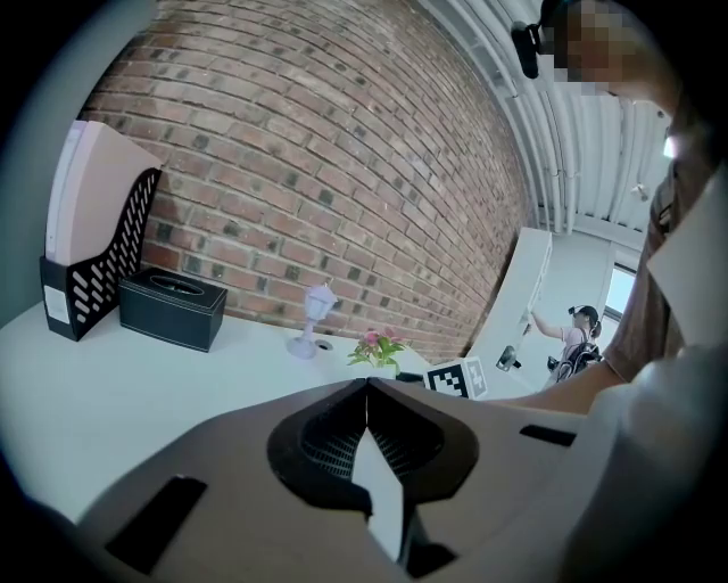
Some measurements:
**Question:** Depth estimate for point (x=388, y=211), please. Give it in centimetres. Just the number.
**Answer:** 55.4

**Question:** Depth estimate for point (x=486, y=273), please. Give it in centimetres. Just the number.
**Answer:** 108.9

**Question:** Depth estimate for point (x=495, y=342), please. Give it in centimetres. Just the number.
**Answer:** 111.1

**Question:** Depth estimate for point (x=256, y=325), please. Give it in centimetres. Just the number.
**Answer:** 43.6

**Question:** Depth estimate for point (x=313, y=300), please. Give it in centimetres. Just the number.
**Answer:** 37.2

**Question:** Depth estimate for point (x=478, y=370), please. Give it in centimetres. Just the number.
**Answer:** 21.8

